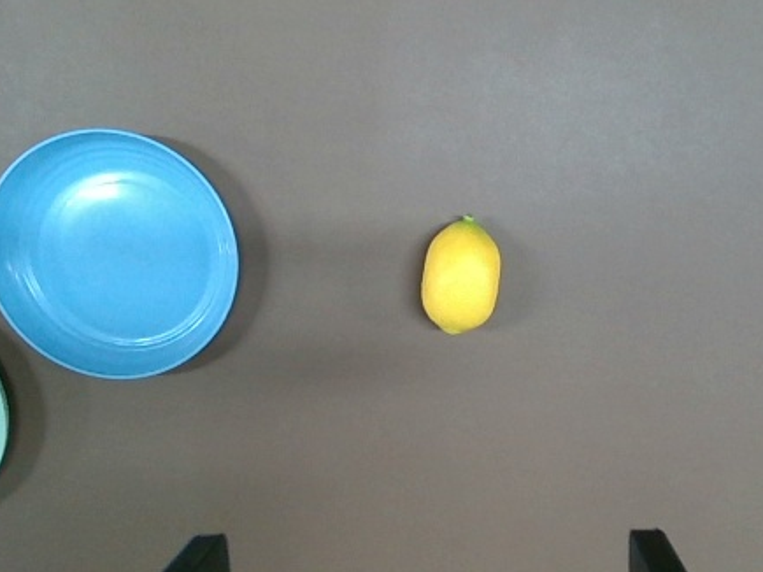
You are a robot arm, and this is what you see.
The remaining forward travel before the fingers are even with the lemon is 14.2 inches.
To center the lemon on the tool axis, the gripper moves 0.1 inches to the right and 1.2 inches up.
